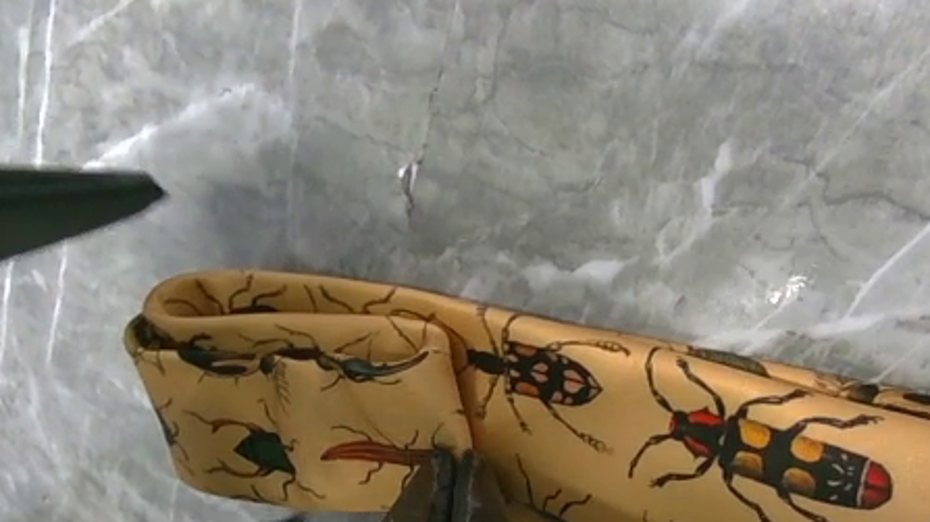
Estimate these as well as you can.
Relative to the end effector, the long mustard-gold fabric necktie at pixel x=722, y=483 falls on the right.
